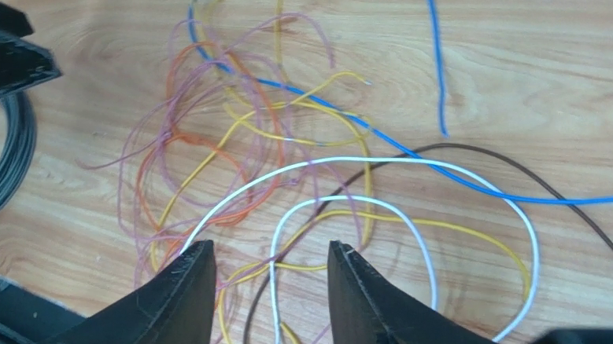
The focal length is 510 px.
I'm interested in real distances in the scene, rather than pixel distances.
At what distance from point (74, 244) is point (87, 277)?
26 mm

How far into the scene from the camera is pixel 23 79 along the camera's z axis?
0.21 m

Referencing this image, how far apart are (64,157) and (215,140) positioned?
0.409ft

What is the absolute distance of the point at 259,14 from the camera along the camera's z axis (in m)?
0.31

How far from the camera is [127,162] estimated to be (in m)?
0.32

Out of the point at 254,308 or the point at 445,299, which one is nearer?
the point at 445,299

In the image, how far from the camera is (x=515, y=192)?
23.5 centimetres

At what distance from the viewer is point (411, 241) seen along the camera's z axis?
0.811 ft

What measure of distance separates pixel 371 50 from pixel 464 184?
87mm

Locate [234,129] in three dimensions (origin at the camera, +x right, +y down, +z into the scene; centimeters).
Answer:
(-4.2, -2.5, 29.8)

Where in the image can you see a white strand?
[520, 213]

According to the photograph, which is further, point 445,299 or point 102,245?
point 102,245

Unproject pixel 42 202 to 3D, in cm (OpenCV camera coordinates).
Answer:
(-18.7, 2.1, 34.5)

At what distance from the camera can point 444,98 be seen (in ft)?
0.83

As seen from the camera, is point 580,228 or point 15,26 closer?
point 580,228

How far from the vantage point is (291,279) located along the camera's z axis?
0.870 feet

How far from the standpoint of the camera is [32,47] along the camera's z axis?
0.702 feet

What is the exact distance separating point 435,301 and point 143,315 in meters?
0.17
